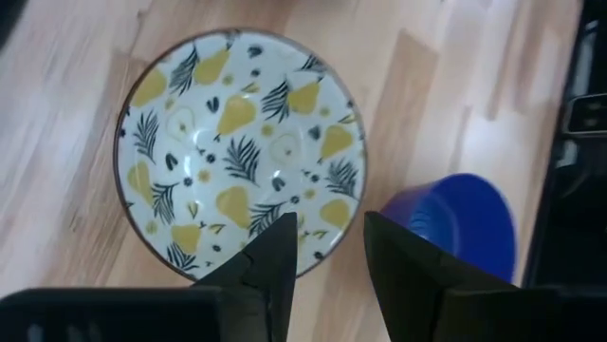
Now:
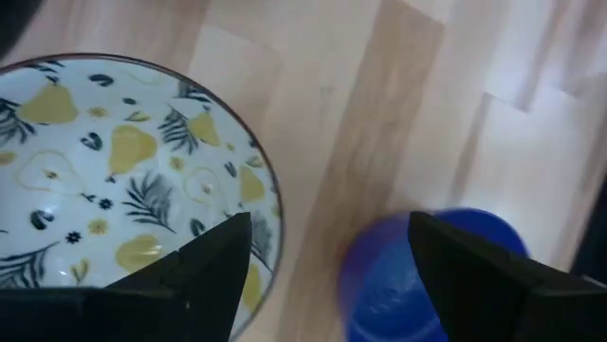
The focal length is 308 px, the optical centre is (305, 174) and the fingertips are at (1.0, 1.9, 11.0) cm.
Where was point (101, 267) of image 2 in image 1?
[206, 208]
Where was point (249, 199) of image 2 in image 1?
[333, 152]
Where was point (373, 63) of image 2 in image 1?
[394, 74]
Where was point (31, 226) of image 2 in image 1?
[166, 165]
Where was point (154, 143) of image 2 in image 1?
[254, 112]
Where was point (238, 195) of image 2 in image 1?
[318, 153]
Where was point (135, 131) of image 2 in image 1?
[243, 101]
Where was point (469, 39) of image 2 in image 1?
[453, 66]
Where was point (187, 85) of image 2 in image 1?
[313, 58]
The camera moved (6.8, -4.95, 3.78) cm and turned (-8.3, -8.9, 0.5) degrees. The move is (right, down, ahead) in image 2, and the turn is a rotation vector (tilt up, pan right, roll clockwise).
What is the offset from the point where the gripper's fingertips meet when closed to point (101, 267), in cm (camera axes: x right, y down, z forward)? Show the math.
In image 1: (206, 208)
Lens distortion: small
With the camera's turn undone = (206, 208) rotated by (8.3, 8.9, -0.5) degrees = (257, 163)
Parallax in x = 257 - 101 = 156 px
Pixels from centre = 257 - 305 = -48 px
Depth = (focal length * move right - pixels from centre * move ahead) / parallax = (308 * 6.8 - (-48) * 3.78) / 156 = (2094.4 - (-181.44)) / 156 = 2275.84 / 156 = 14.6 cm
Right of the camera: about -9.8 cm
Down from the camera: about 4.5 cm
From the fingertips = (right, down, depth) - fingertips = (-9.8, 4.5, 14.6) - (1.0, 1.9, 11.0) = (-10.8, 2.6, 3.6) cm
Between the fingers? no
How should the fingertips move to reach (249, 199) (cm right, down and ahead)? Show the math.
In image 1: (333, 152)
Lens distortion: small
With the camera's turn undone = (333, 152) rotated by (8.3, 8.9, -0.5) degrees = (383, 105)
Parallax in x = 383 - 249 = 134 px
Pixels from centre = 383 - 305 = 78 px
Depth = (focal length * move right - pixels from centre * move ahead) / parallax = (308 * 6.8 - 78 * 3.78) / 134 = (2094.4 - 294.84) / 134 = 1799.56 / 134 = 13.4 cm
Right of the camera = (x - centre x) * depth / focal length = (249 - 305) * 13.4 / 308 = -2.4 cm
Down from the camera = (y - centre y) * depth / focal length = (199 - 174) * 13.4 / 308 = 1.1 cm
From the fingertips = (right, down, depth) - fingertips = (-2.4, 1.1, 13.4) - (1.0, 1.9, 11.0) = (-3.4, -0.8, 2.4) cm
Between the fingers? no
